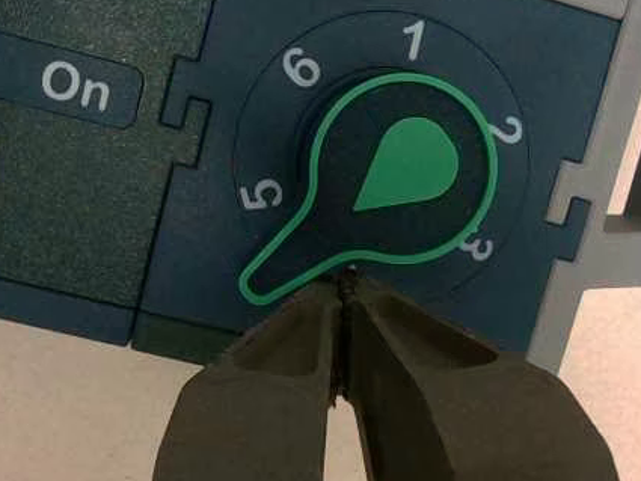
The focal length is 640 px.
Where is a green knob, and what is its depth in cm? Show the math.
Pixel: (409, 175)
Opposite edges: (308, 170), (455, 247)
Apparent size = sqrt((455 - 308)^2 + (247 - 170)^2) = 166 px
True size ≈ 3.7 cm
Distance = focal length * true size / apparent size = 640 * 3.7 / 166 = 14.3 cm
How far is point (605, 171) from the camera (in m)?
0.166
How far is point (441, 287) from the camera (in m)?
0.165
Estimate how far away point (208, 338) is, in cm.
16.2
